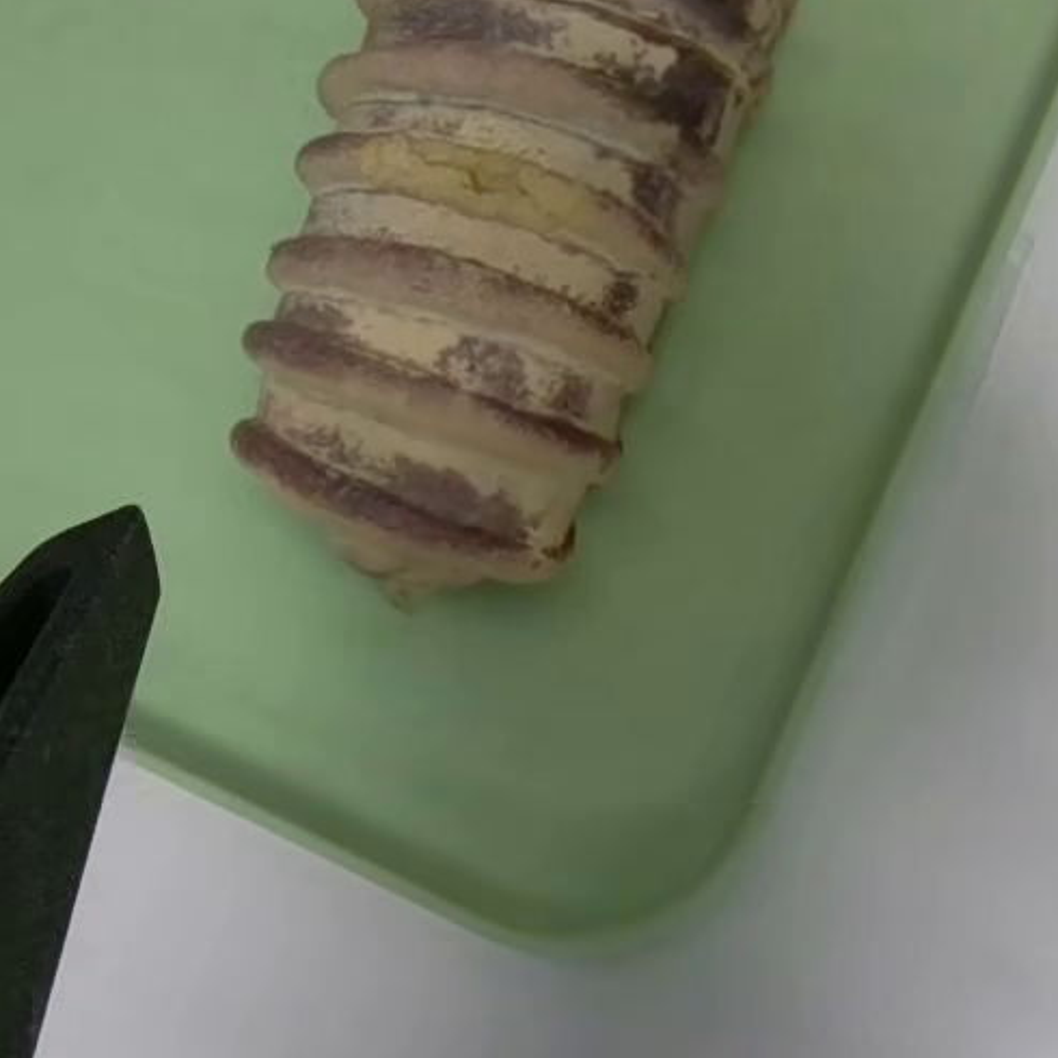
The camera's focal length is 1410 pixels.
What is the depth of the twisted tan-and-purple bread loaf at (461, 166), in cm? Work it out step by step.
Actual size: about 6.0 cm
Endpoints: (335, 122), (692, 248)
Size in pixels = sqrt((692 - 335)^2 + (248 - 122)^2) = 379 px
Depth = focal length * actual size / size in pixels = 1410 * 6.0 / 379 = 22.3 cm
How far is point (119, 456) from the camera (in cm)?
26.3
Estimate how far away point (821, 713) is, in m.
0.233
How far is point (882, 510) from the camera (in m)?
0.232
